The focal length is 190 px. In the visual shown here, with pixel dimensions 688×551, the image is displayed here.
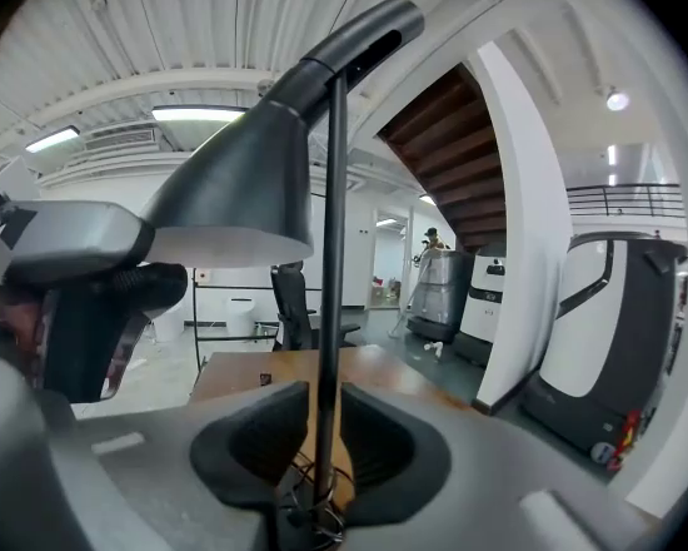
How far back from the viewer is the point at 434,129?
1714 mm

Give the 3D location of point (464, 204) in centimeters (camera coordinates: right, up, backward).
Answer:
(168.9, 99.6, -237.6)

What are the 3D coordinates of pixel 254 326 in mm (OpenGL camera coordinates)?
(-1275, -720, -2445)

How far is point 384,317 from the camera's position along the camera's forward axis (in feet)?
10.543

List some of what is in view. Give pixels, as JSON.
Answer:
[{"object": "thin black lamp pole", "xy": [333, 284]}]

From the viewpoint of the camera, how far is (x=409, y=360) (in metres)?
1.549

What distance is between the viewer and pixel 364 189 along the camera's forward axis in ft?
11.624

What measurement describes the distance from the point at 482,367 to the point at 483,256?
98.3 cm

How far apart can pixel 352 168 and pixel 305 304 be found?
2.448 meters

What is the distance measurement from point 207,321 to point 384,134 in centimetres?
356.7

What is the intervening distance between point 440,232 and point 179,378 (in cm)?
504.8

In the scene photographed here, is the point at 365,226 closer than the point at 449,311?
No

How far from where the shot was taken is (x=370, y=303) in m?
3.871

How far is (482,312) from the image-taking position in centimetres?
147.0

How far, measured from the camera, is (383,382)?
0.464m

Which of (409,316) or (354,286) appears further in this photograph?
(354,286)

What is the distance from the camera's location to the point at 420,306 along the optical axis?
2330mm

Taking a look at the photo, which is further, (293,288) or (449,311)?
(449,311)
